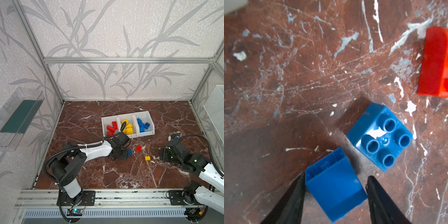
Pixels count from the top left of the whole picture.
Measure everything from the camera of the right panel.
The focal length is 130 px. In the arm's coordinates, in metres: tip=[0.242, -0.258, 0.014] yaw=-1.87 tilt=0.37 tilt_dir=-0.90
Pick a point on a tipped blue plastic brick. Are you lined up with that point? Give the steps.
Tipped blue plastic brick: pixel (334, 185)
Going straight down, the gripper lands at: (334, 184)
Gap right in the picture ~ -0.002 m
Gap up in the picture ~ 0.004 m
Picture right, in the arm's axes = (cos(yaw), sin(yaw)) = (cos(-1.87), sin(-1.87)) = (-0.295, -0.956)
Picture up, in the arm's axes = (-sin(yaw), cos(yaw)) = (0.956, -0.295)
Move = gap right * picture right + gap up * picture up = -0.002 * (-0.295, -0.956) + 0.004 * (0.956, -0.295) = (0.004, 0.001) m
Goal = tip + move = (0.242, -0.258) + (0.004, 0.001) = (0.246, -0.257) m
Length of the move = sqrt(0.004**2 + 0.001**2) = 0.004 m
Lined up (within 0.02 m)? 0.004 < 0.02, so yes
